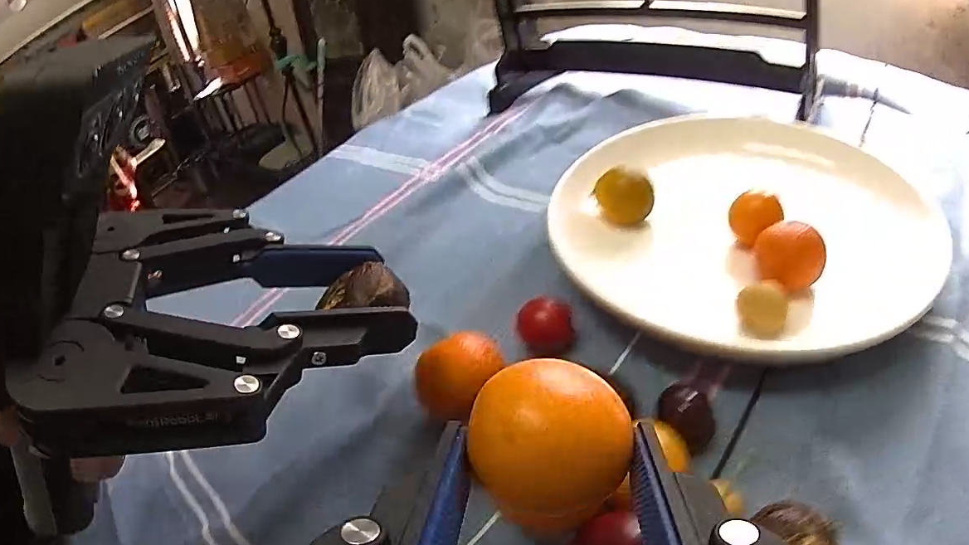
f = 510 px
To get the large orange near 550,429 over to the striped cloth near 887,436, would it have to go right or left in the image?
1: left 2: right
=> 2
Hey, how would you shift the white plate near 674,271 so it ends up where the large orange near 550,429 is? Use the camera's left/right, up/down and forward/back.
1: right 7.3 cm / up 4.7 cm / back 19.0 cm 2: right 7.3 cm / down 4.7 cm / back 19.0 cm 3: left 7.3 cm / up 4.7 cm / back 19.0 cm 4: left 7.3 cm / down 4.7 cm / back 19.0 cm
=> 4
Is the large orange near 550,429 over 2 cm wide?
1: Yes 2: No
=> 1
